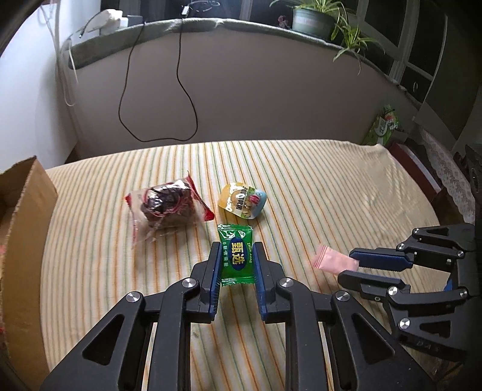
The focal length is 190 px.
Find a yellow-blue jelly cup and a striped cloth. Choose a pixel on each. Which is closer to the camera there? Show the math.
Yellow-blue jelly cup: at (242, 201), depth ≈ 16.5 cm
Striped cloth: at (301, 186), depth ≈ 21.0 cm
Depths: 16.5 < 21.0
Closer: yellow-blue jelly cup
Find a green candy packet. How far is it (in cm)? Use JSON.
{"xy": [236, 256], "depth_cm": 12.1}
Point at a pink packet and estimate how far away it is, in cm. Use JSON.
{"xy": [333, 261], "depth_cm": 13.2}
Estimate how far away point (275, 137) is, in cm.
62.8
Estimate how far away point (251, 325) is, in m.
0.116
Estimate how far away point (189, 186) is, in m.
0.155
